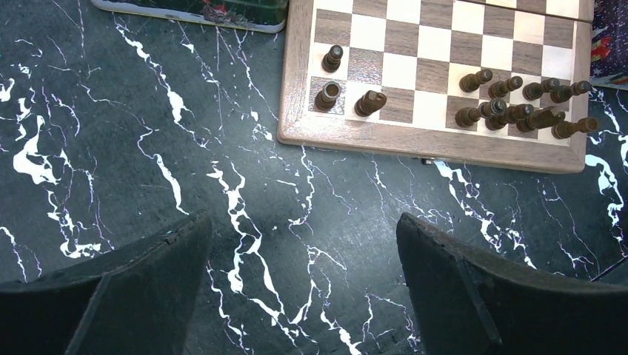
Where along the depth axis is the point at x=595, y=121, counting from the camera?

It's 266 mm away.

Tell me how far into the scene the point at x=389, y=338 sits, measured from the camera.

Roughly 294 mm from the viewpoint.

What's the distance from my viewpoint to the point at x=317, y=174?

Maybe 291 mm.

